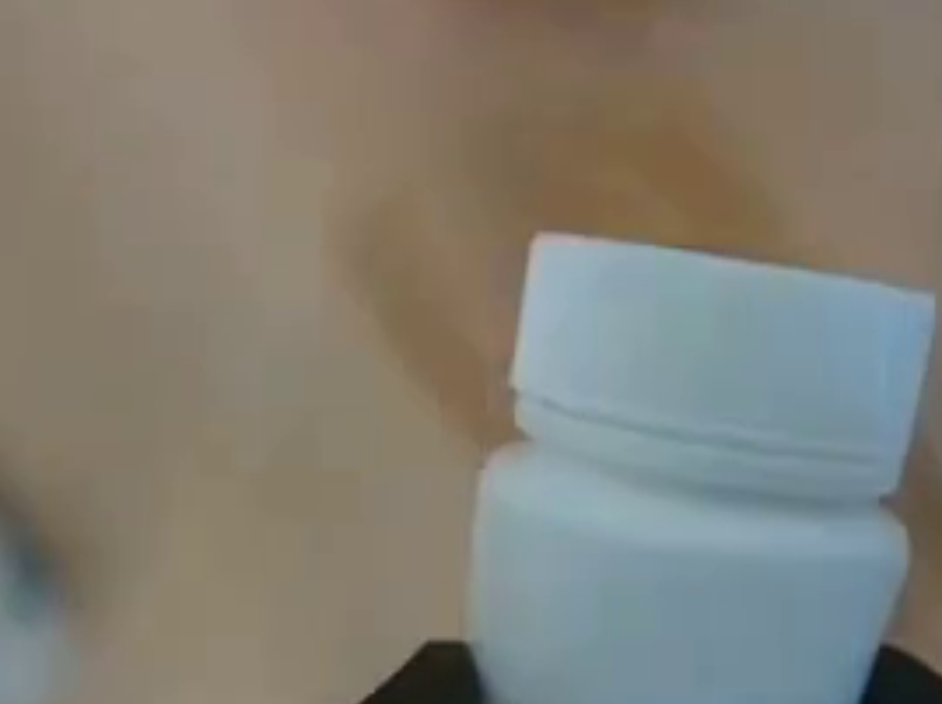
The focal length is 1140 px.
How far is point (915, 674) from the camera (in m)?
0.098
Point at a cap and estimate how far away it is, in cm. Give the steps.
Location: (709, 366)
Edges: (520, 338), (918, 401)
Span in the image = √((918 - 520)² + (401 - 338)²) = 403 px
Actual span ≈ 3.2 cm
Depth = focal length × actual span / span in the image = 1140 × 3.2 / 403 = 9.1 cm
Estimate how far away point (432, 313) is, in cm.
13.3
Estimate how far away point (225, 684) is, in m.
0.145
